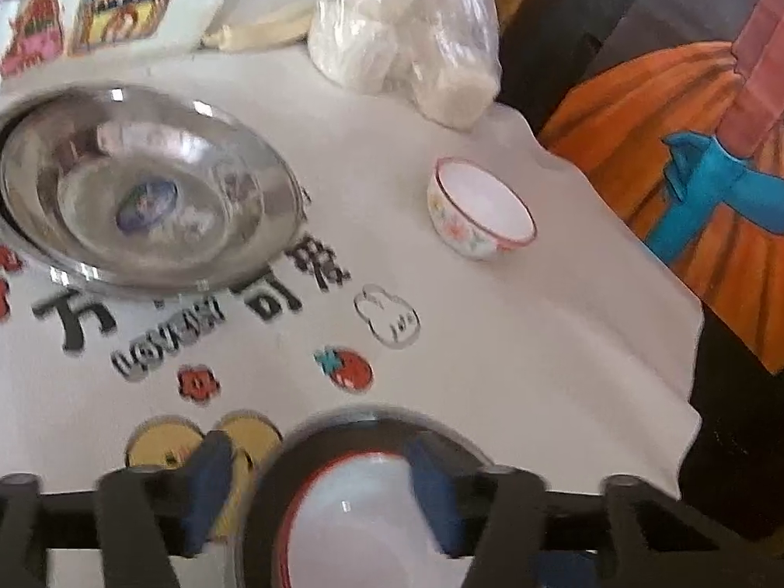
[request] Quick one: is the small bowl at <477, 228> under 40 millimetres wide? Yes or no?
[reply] No.
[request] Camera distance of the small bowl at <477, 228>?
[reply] 379 millimetres.
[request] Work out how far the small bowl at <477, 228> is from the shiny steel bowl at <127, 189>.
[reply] 225 millimetres.
